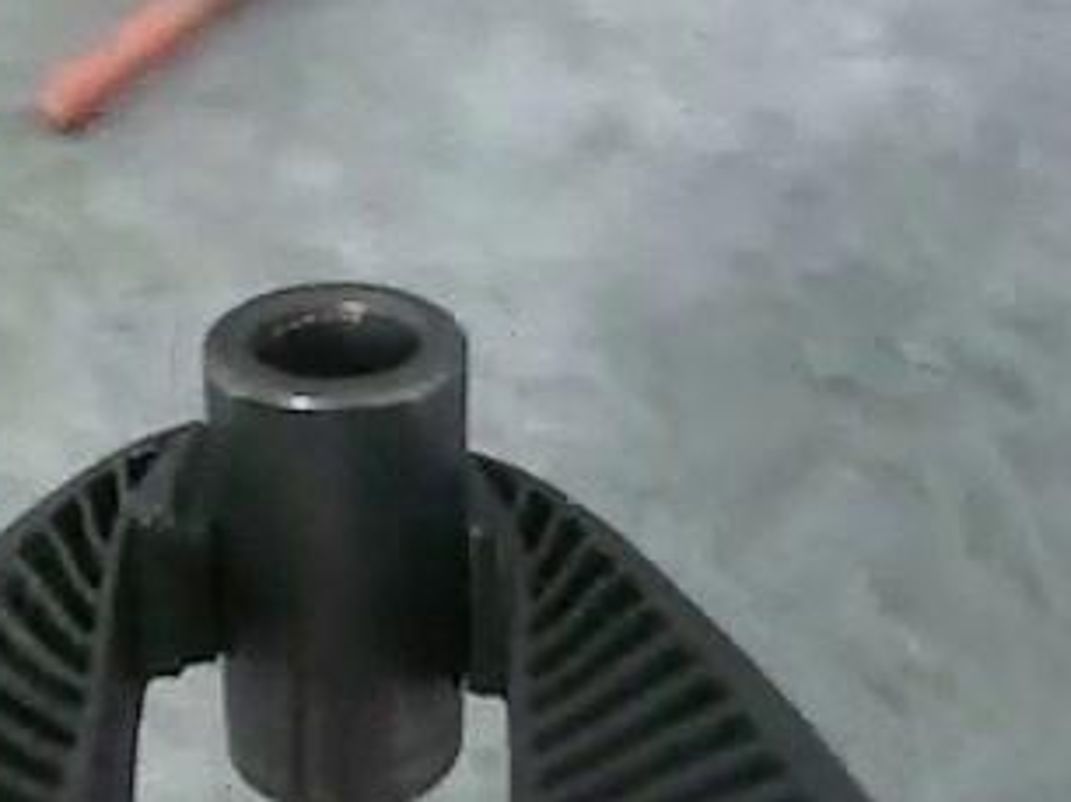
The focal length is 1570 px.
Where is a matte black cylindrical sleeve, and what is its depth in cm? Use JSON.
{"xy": [334, 467], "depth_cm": 11.4}
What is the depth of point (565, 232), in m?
0.256
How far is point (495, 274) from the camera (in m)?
0.254
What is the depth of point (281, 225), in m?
0.258
